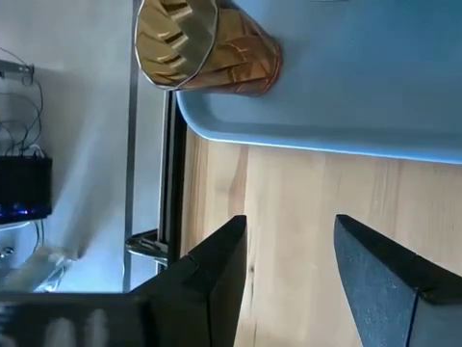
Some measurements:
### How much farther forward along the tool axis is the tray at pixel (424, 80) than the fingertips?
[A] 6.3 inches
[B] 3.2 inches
A

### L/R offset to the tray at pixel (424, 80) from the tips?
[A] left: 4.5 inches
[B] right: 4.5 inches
B

